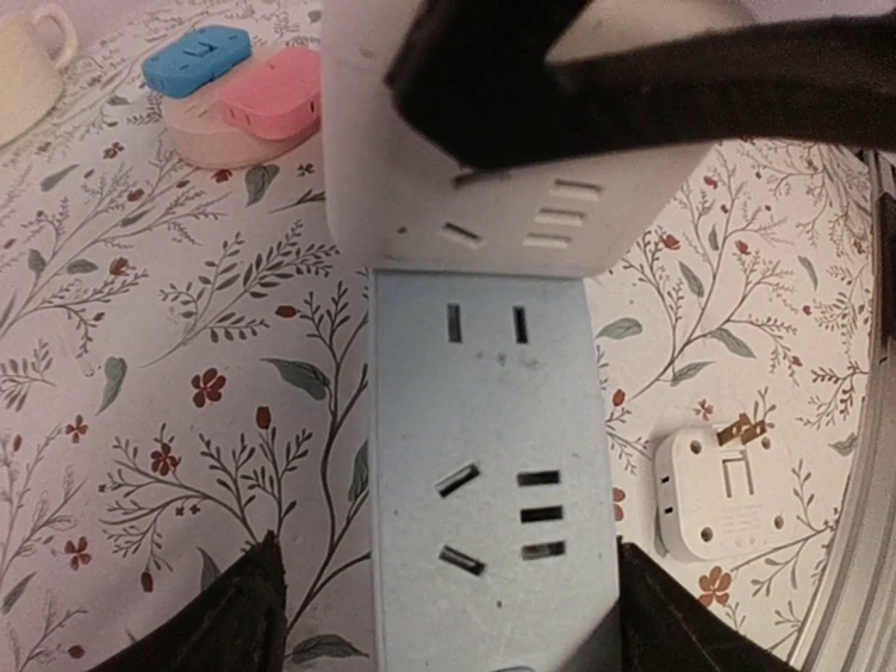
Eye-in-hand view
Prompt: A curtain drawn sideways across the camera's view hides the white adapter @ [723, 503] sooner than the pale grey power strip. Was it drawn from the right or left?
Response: Right

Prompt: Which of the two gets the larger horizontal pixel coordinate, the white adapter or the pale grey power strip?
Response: The white adapter

